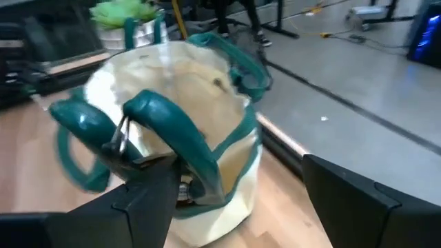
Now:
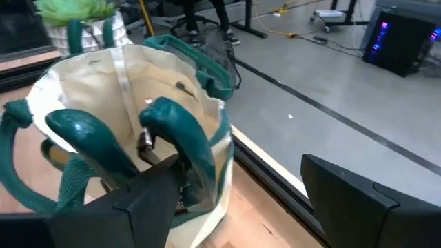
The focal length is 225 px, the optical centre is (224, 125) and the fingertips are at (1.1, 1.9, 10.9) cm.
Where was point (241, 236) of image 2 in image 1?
[279, 227]
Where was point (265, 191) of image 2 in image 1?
[302, 184]
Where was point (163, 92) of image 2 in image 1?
[204, 86]
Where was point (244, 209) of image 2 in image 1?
[281, 201]
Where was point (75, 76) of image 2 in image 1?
[127, 68]
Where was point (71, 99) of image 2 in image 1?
[122, 89]
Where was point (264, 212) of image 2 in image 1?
[302, 205]
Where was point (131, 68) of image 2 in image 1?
[176, 63]
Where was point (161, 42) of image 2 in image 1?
[203, 39]
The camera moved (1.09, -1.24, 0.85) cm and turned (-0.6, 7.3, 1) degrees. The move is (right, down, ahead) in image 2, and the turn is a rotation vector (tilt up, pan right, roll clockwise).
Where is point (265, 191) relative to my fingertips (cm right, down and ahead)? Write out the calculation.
Same point in image 1: (302, 184)
Lens distortion: small, but the point shifts too little to triangulate reliably
Estimated depth ≈ 27.1 cm
Right of the camera = (x - centre x) · depth / focal length = (265 - 224) · 27.1 / 225 = 4.9 cm
Down from the camera = (y - centre y) · depth / focal length = (191 - 125) · 27.1 / 225 = 7.9 cm
From the fingertips = (right, down, depth) - fingertips = (4.9, 7.9, 27.1) - (1.1, 1.9, 10.9) = (3.8, 6.0, 16.2) cm
Would closing now pinch that exact spot? no
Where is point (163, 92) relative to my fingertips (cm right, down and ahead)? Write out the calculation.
Same point in image 1: (204, 86)
Lens distortion: small
Without the rotation = (204, 86) rotated by (0.6, -7.3, -1) degrees = (174, 83)
Shift in x = 174 - 163 = 11 px
Pixels from centre = 174 - 224 = -50 px
Depth = (focal length · move right - pixels from centre · move ahead) / shift = (225 · 1.09 - (-50) · 0.85) / 11 = (245.25 - (-42.5)) / 11 = 287.75 / 11 = 26.2 cm
Right of the camera = (x - centre x) · depth / focal length = (163 - 224) · 26.2 / 225 = -7.1 cm
Down from the camera = (y - centre y) · depth / focal length = (92 - 125) · 26.2 / 225 = -3.8 cm
From the fingertips = (right, down, depth) - fingertips = (-7.1, -3.8, 26.2) - (1.1, 1.9, 10.9) = (-8.2, -5.7, 15.3) cm
Would closing now pinch that exact spot? no
